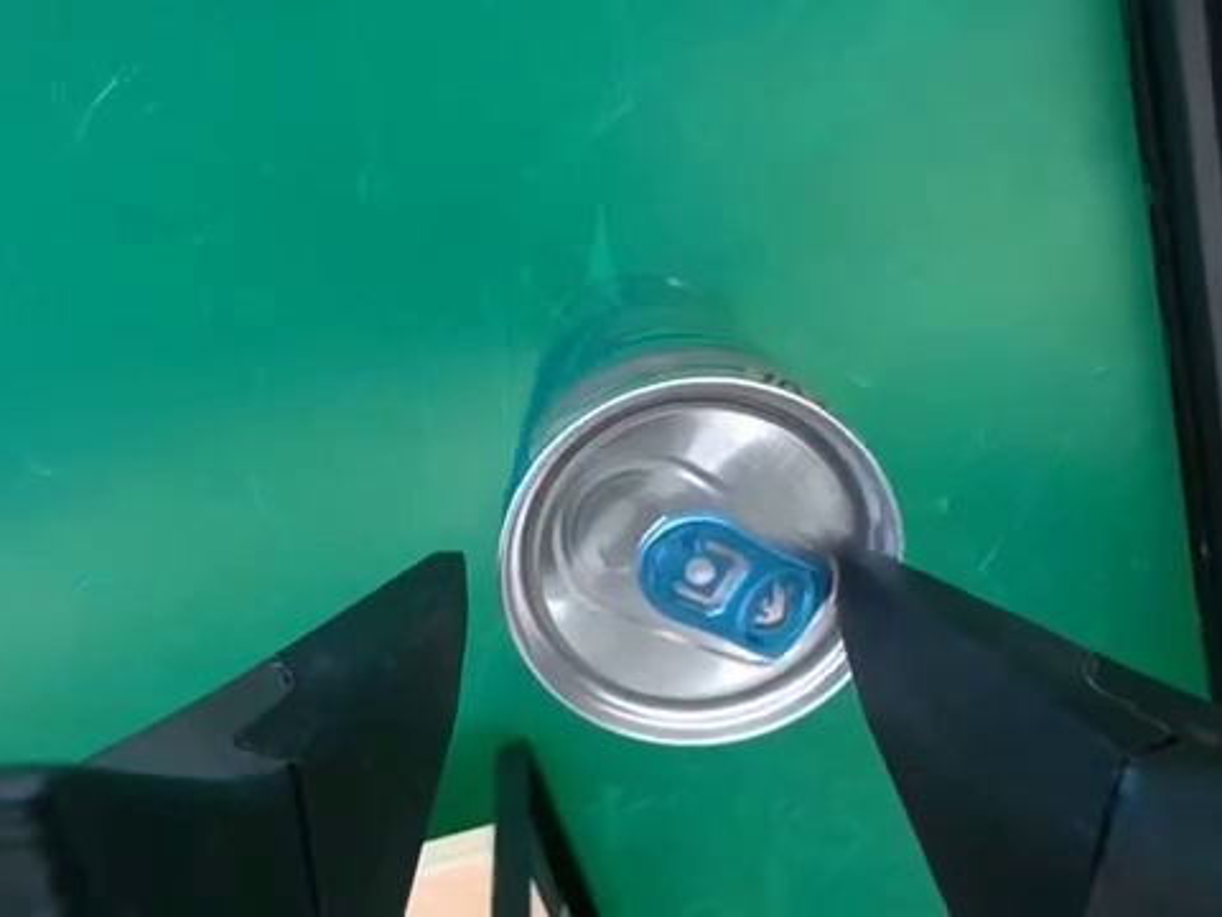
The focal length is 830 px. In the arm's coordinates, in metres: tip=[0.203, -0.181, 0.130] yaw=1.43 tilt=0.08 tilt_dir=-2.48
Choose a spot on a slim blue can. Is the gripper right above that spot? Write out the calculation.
Slim blue can: pixel (696, 592)
Spot straight below the gripper: (680, 598)
Error right in the image ≈ 0.002 m
Error up in the image ≈ 0.001 m
Image right, in the arm's axes = (cos(yaw), sin(yaw)) = (cos(1.43), sin(1.43)) = (0.140, 0.990)
Image up, in the arm's axes = (-sin(yaw), cos(yaw)) = (-0.990, 0.140)
Move = error right × image right + error up × image up = 0.002 × (0.140, 0.990) + 0.001 × (-0.990, 0.140) = (-0.001, 0.002) m
New position = tip + move = (0.203, -0.181) + (-0.001, 0.002) = (0.202, -0.179) m
Length of the move = √((-0.001)² + 0.002²) = 0.002 m
Lined up (within 0.02 m)? 0.002 < 0.02, so yes
